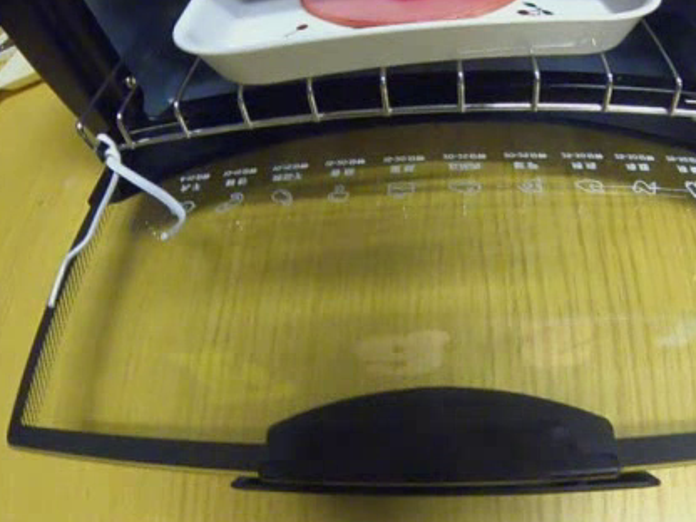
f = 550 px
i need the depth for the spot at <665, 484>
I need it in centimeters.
The camera is 14.2 cm from the spot at <665, 484>.

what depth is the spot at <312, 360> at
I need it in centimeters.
Roughly 19.4 cm from the viewpoint.

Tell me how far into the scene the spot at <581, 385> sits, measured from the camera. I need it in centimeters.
16.7 cm, roughly.

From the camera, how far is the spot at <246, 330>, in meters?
That's 0.207 m.

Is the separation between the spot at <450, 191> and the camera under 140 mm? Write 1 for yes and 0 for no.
0

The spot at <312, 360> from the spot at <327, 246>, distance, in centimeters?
Estimated: 5.3 cm.

